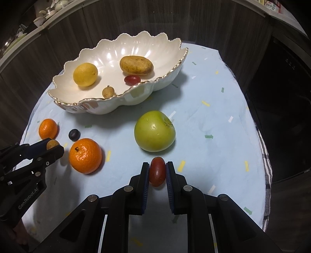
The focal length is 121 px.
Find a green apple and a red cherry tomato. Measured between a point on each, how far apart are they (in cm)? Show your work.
Green apple: at (154, 131), depth: about 12.3 cm
Red cherry tomato: at (157, 171), depth: about 11.1 cm
Gap in the image plane: about 3.9 cm
Depth gap = 12.3 - 11.1 = 1.2 cm
Straight-line distance = sqrt(gap in the image plane^2 + depth gap^2) = sqrt(3.9^2 + 1.2^2) = 4.1 cm
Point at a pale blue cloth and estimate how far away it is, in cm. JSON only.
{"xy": [213, 116], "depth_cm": 17.2}
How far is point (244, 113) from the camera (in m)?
0.168
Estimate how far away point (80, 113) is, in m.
0.195
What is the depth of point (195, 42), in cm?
46.5
